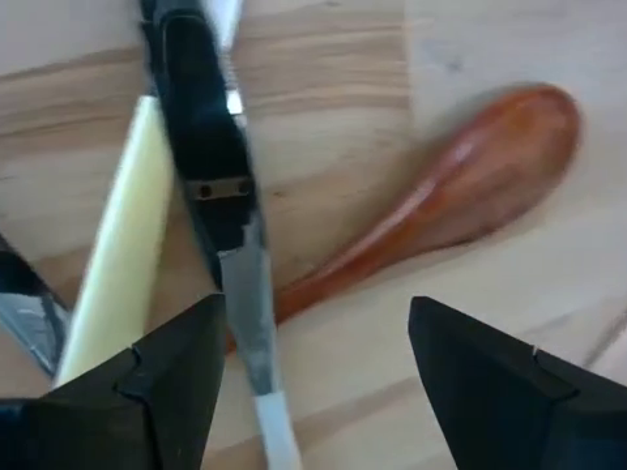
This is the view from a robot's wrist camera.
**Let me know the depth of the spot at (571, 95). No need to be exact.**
Looks like 15cm.

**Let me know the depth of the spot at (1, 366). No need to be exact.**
Looks like 11cm.

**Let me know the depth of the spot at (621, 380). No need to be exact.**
Looks like 21cm.

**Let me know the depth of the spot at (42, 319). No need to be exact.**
Looks like 11cm.

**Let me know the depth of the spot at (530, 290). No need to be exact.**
Looks like 17cm.

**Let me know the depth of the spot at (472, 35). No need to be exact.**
Looks like 13cm.

